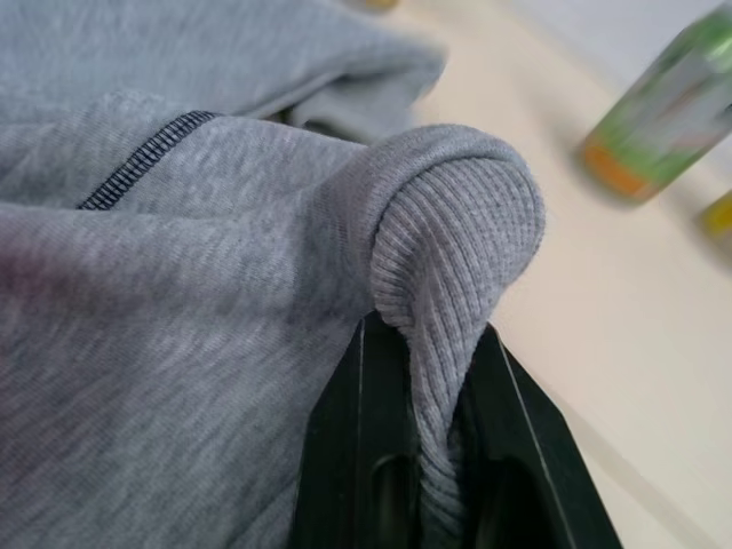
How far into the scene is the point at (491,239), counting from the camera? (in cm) Around 6.7 centimeters.
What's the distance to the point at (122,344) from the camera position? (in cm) Close to 8.6 centimeters.
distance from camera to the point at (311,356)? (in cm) It's roughly 9.1 centimeters from the lens.
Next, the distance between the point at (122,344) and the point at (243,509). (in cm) Roughly 3.8 centimeters in a straight line.
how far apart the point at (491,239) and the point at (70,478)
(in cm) That's roughly 7.9 centimeters.
